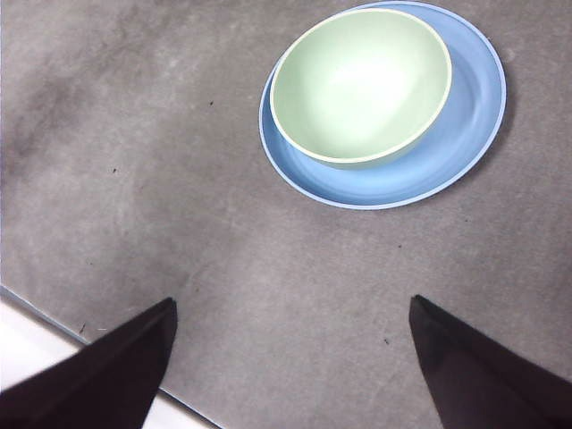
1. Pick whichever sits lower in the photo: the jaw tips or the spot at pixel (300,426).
In the photo, the spot at pixel (300,426) appears lower than the jaw tips.
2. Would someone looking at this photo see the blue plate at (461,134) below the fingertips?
No.
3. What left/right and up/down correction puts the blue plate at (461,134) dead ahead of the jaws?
To aim the arm at the blue plate, jog it 0.135 meters right and 0.013 meters up.
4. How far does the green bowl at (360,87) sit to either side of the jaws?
The arm's lateral step to align the jaws with the green bowl is 0.061 meters right.
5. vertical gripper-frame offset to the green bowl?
The TCP, moving up or down in the tool frame to center on the green bowl, needs to go 0.046 meters up.
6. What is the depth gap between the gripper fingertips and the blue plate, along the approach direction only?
In the pointing direction, the distance still to close between the jaws and the blue plate is 0.222 meters.
